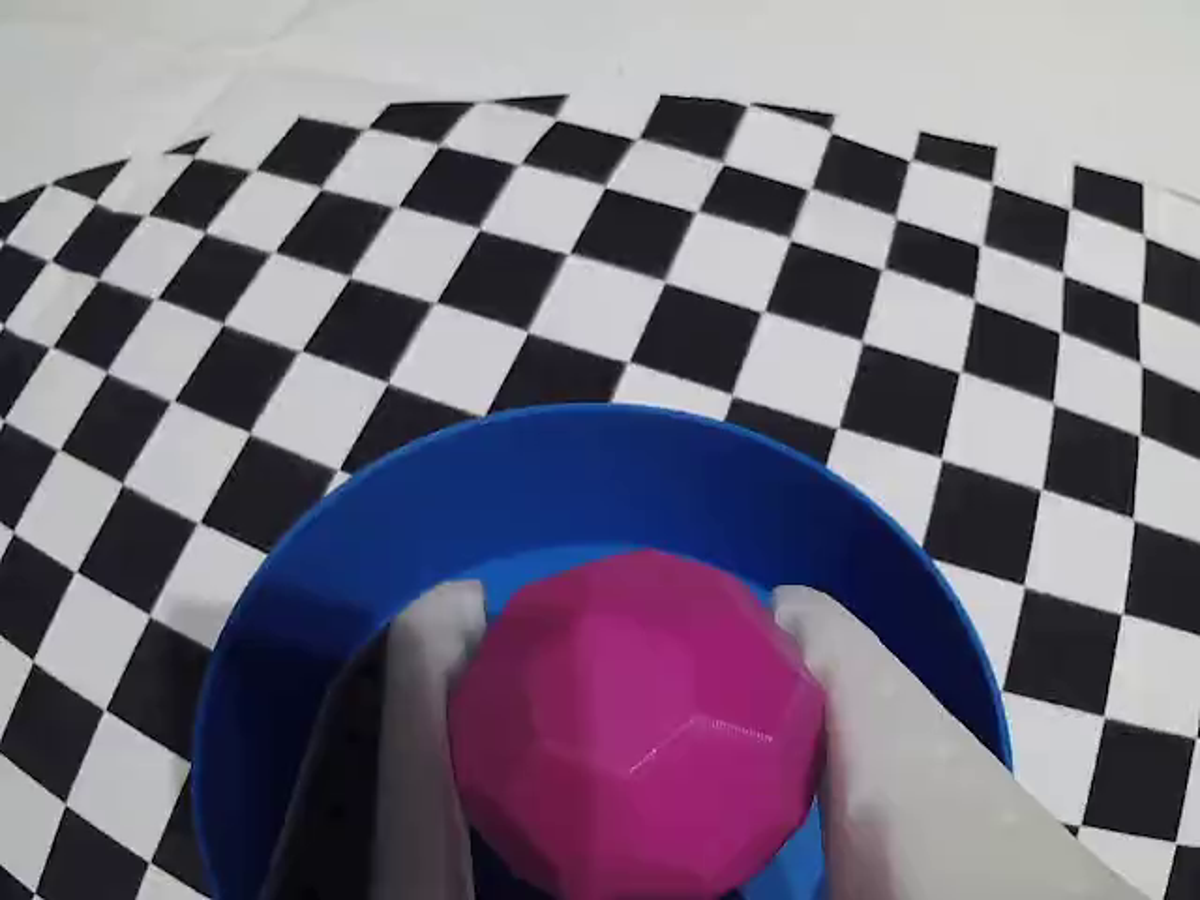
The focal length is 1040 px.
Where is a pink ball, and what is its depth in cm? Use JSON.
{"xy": [636, 741], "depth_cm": 8.1}
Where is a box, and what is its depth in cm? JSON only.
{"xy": [600, 471], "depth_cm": 15.3}
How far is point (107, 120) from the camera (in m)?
0.228
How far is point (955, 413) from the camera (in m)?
0.189
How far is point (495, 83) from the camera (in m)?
0.234
